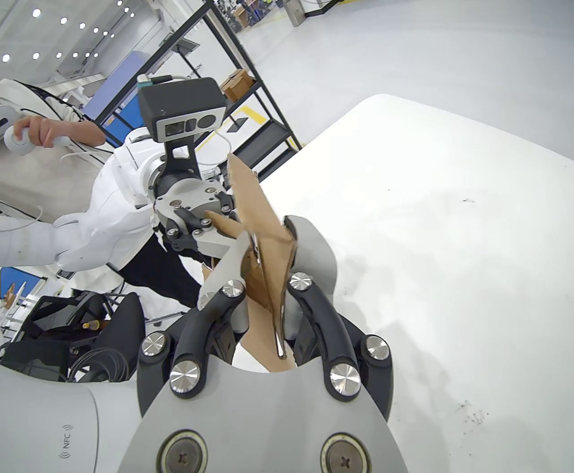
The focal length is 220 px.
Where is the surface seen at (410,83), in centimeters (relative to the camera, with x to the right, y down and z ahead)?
(98.3, -103.6, 149.7)

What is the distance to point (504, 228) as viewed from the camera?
25.3 cm

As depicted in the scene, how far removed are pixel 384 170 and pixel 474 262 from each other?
0.716 ft

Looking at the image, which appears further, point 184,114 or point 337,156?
point 337,156

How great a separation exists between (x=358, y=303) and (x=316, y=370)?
0.948ft

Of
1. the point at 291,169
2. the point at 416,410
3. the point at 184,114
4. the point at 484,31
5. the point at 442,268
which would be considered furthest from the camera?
the point at 484,31

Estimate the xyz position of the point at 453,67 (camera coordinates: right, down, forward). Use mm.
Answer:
(1203, -1058, 1330)

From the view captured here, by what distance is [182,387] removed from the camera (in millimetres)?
54

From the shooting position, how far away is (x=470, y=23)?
1.423 metres

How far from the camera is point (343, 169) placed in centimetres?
47.2

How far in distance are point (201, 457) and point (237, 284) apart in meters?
0.056

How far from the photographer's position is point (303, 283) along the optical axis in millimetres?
88

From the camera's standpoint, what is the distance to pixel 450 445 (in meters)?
0.187

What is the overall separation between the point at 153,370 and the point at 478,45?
2.266m

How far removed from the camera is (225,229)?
0.617ft

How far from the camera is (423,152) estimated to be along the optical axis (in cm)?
37.5

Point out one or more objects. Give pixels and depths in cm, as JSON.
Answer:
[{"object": "folded cardboard", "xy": [262, 251], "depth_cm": 11.3}]

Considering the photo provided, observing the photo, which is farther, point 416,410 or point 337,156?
point 337,156
